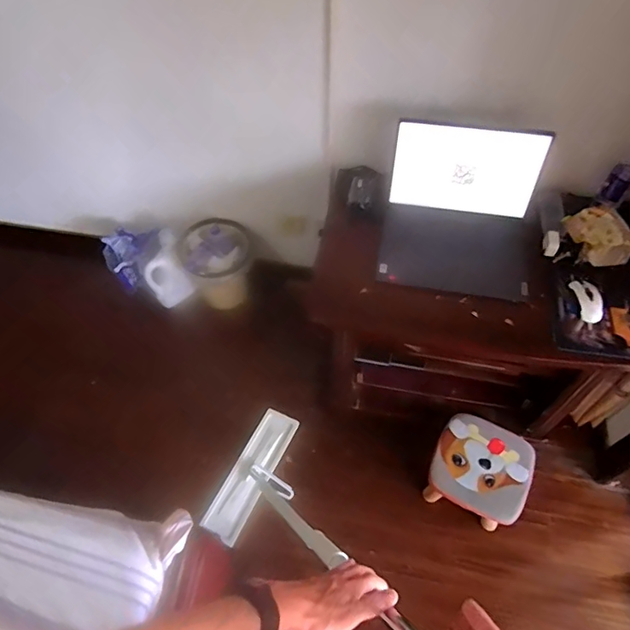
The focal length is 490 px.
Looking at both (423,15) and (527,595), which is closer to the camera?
(423,15)

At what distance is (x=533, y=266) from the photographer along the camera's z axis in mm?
1185

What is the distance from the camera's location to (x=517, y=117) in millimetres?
1088

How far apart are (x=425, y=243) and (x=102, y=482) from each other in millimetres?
1344

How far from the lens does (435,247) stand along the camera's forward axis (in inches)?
48.85

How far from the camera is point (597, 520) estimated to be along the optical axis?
1.404m

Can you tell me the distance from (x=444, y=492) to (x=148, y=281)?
3.768 ft

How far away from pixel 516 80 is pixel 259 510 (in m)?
1.273

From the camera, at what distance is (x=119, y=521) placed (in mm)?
1115

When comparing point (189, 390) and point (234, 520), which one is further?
point (189, 390)

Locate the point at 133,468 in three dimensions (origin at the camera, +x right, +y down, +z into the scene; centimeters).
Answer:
(-62.1, 52.5, 166.1)

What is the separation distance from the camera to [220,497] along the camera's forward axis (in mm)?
1412

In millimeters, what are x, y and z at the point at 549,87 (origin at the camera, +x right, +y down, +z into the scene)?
(502, -487, 1039)

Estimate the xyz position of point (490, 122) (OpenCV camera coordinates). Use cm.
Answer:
(40.2, -44.1, 111.2)

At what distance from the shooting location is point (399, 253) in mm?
1246

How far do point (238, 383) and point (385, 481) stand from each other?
0.579 metres

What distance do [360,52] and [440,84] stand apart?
0.201m

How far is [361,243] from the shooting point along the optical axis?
1288 mm

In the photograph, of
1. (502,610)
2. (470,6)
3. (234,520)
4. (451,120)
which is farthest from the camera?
(502,610)

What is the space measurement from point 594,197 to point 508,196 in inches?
8.70

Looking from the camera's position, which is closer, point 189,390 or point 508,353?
point 508,353

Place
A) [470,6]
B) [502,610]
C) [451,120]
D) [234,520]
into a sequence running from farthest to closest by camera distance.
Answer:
[502,610], [234,520], [451,120], [470,6]

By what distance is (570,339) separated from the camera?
1.064 metres
